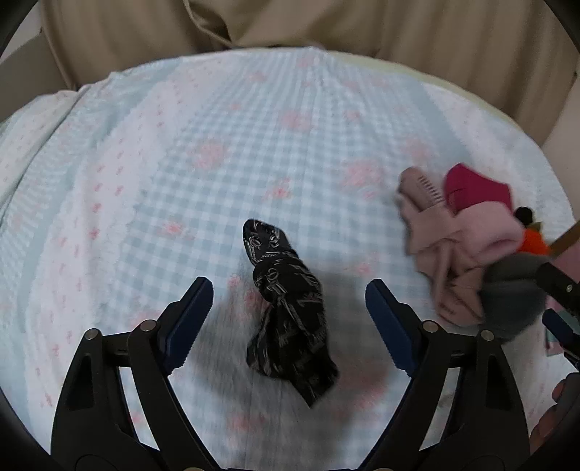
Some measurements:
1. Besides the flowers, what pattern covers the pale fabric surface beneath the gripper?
Light blue checks
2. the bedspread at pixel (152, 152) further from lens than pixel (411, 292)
yes
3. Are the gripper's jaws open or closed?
Open
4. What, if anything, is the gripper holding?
Nothing
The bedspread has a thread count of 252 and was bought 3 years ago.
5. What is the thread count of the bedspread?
252
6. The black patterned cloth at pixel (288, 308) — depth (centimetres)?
10.2 cm
